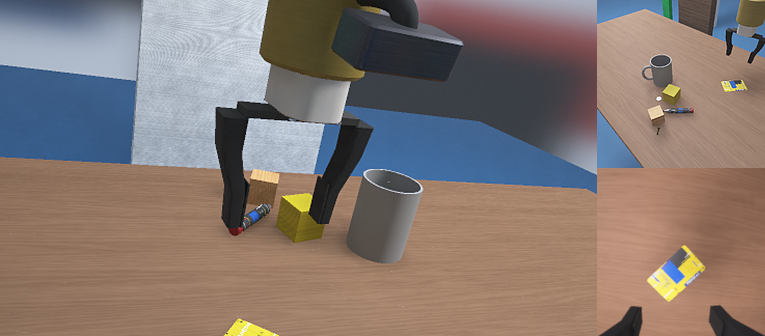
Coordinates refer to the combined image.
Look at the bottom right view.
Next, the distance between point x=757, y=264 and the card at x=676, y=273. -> That's roughly 15.4 cm.
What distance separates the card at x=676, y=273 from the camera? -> Looks like 26.2 cm.
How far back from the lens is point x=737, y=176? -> It's 25.9 cm away.
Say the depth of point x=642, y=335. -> About 26.7 cm.
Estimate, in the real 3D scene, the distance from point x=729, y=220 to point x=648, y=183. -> It's about 14.9 cm.
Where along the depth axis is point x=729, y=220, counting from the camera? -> Roughly 26.4 cm.
